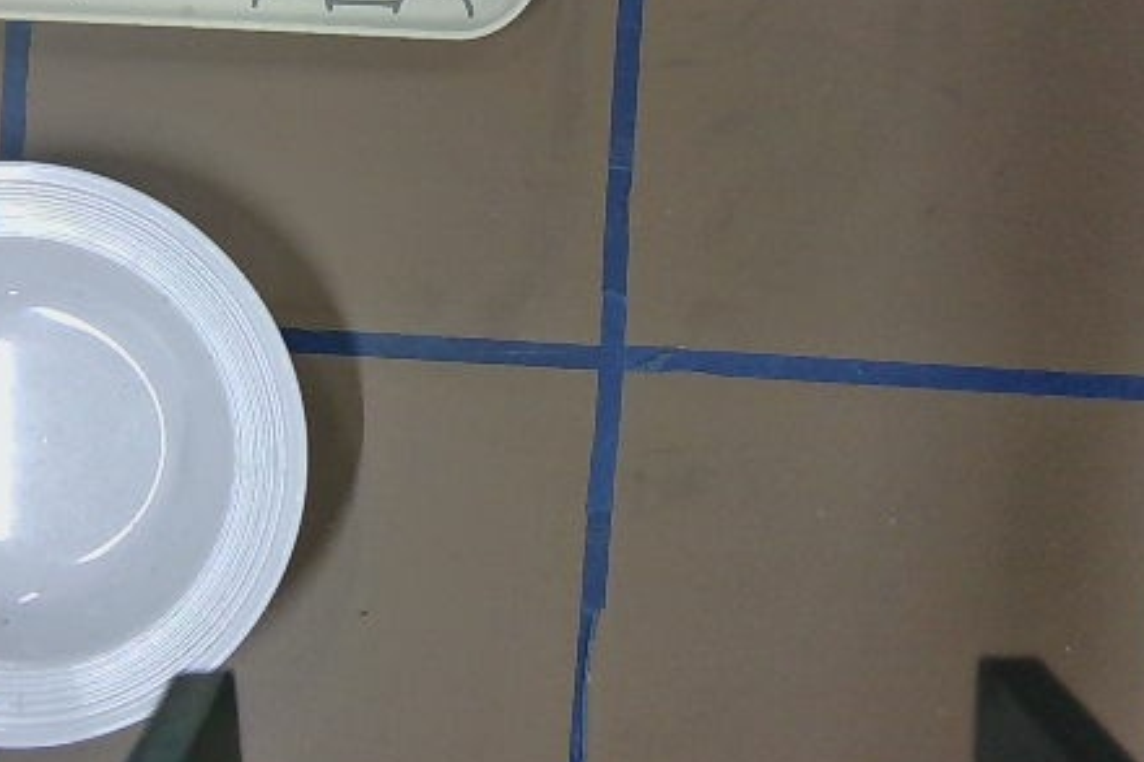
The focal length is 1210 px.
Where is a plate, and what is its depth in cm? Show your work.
Location: (16, 438)
Opposite edges: (11, 165), (11, 745)
Size in pixels = 745 − 165 = 580 px
Real size ≈ 22.1 cm
Depth = focal length × real size ÷ size in pixels = 1210 × 22.1 ÷ 580 = 46.1 cm
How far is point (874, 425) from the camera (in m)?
0.49
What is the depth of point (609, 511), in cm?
49.0
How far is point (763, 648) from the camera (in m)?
0.49
